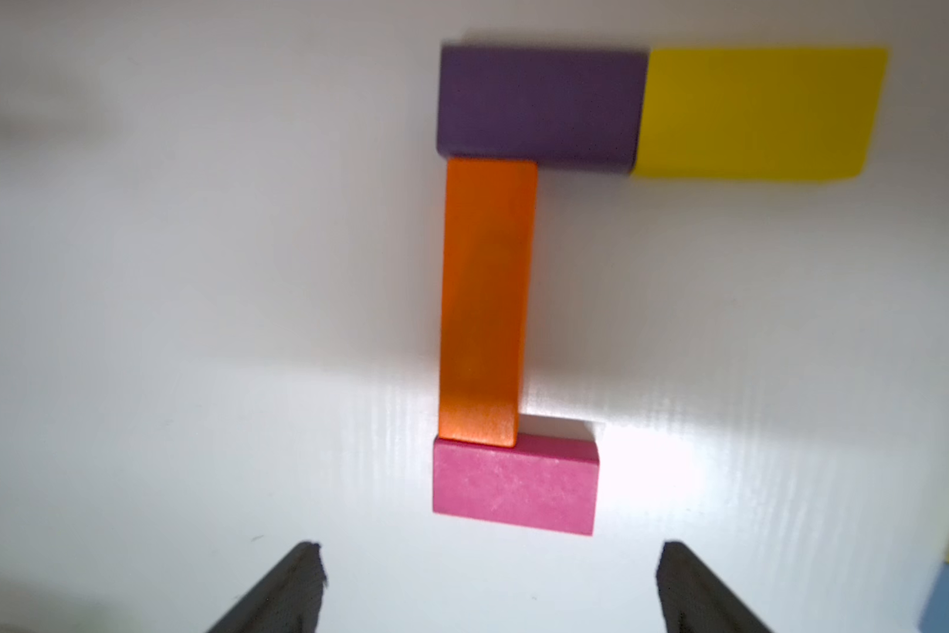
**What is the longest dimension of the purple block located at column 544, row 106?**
60 mm

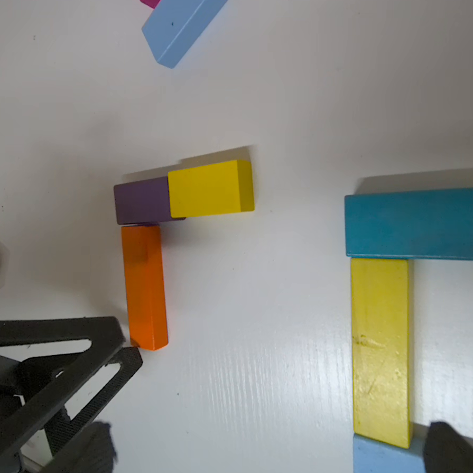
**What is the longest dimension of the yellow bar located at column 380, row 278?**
88 mm

